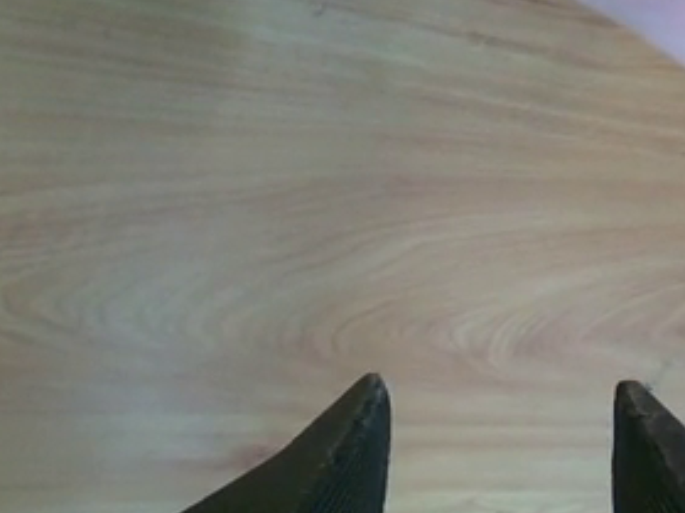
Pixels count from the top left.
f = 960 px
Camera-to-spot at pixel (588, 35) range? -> I'd say 18.2 cm.
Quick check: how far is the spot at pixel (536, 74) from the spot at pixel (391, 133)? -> 3.1 cm or so.
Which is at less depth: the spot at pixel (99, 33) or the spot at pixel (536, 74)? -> The spot at pixel (99, 33) is closer.
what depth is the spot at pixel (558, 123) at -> The camera is 19.6 cm from the spot at pixel (558, 123).
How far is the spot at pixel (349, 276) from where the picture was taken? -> Estimated at 21.3 cm.
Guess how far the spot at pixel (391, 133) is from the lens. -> Close to 18.7 cm.
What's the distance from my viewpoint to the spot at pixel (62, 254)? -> I'd say 18.9 cm.
